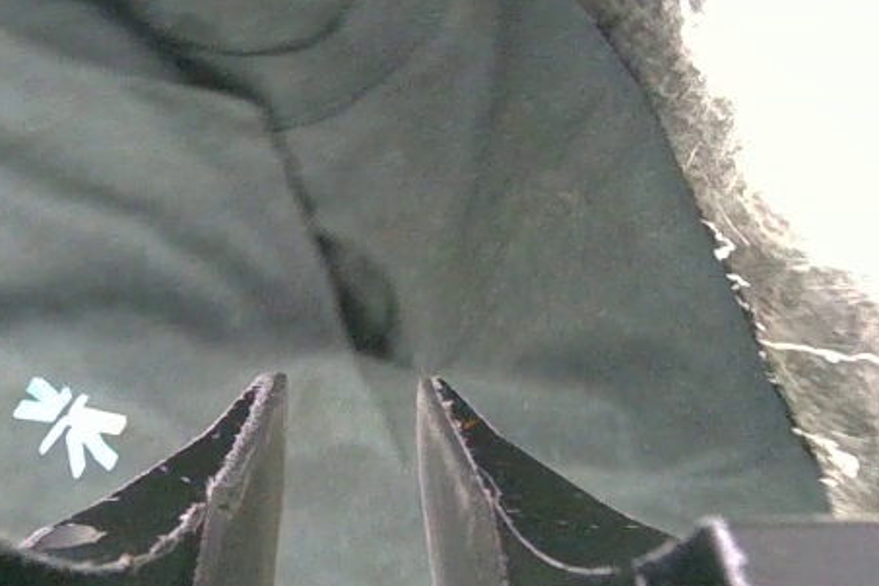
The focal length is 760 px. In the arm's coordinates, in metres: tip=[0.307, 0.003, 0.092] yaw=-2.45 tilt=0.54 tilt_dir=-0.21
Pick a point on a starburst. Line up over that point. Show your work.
Starburst: pixel (70, 422)
Where the gripper would land: (455, 244)
Error right in the image ≈ -0.158 m
Error up in the image ≈ -0.099 m
Image right, in the arm's axes = (cos(yaw), sin(yaw)) = (cos(-2.45), sin(-2.45)) = (-0.770, -0.638)
Image up, in the arm's axes = (-sin(yaw), cos(yaw)) = (0.638, -0.770)
Move = error right * image right + error up * image up = -0.158 * (-0.770, -0.638) + (-0.099) * (0.638, -0.770) = (0.058, 0.177) m
New position = tip + move = (0.307, 0.003) + (0.058, 0.177) = (0.365, 0.180) m
Distance to move = sqrt(0.058^2 + 0.177^2) = 0.186 m
Lined up before the move (within 0.02 m)? 0.186 >= 0.02, so no
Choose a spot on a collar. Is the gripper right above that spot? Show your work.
Collar: pixel (295, 8)
Where the gripper would land: (455, 244)
Error right in the image ≈ -0.046 m
Error up in the image ≈ 0.064 m
Image right, in the arm's axes = (cos(yaw), sin(yaw)) = (cos(-2.45), sin(-2.45)) = (-0.770, -0.638)
Image up, in the arm's axes = (-sin(yaw), cos(yaw)) = (0.638, -0.770)
Move = error right * image right + error up * image up = -0.046 * (-0.770, -0.638) + 0.064 * (0.638, -0.770) = (0.076, -0.020) m
New position = tip + move = (0.307, 0.003) + (0.076, -0.020) = (0.383, -0.017) m
Distance to move = sqrt(0.076^2 + (-0.020)^2) = 0.079 m
Lined up (within 0.02 m)? 0.079 >= 0.02, so no
